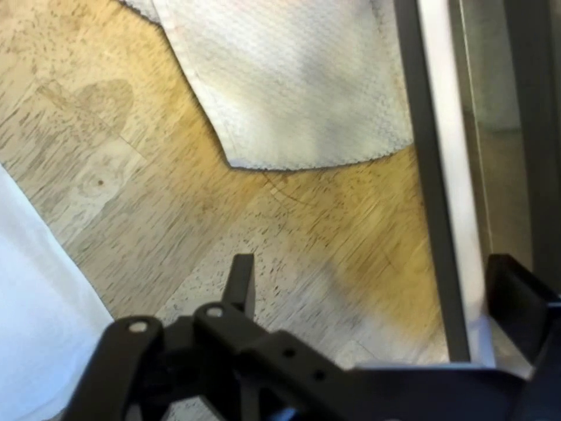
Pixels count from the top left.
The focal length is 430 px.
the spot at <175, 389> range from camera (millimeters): 114
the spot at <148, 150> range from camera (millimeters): 253
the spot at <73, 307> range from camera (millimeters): 240
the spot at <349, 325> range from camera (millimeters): 320
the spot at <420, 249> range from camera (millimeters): 339
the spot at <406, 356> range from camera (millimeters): 346
